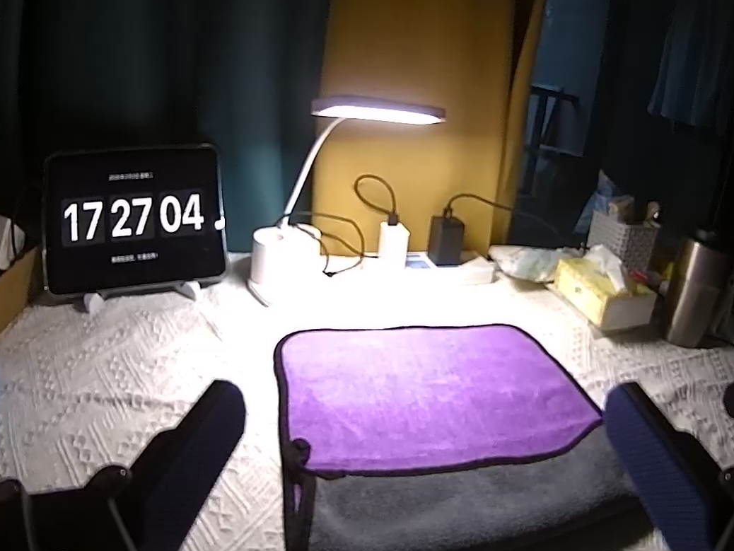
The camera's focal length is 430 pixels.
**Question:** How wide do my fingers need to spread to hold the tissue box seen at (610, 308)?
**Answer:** Around 6.0 cm

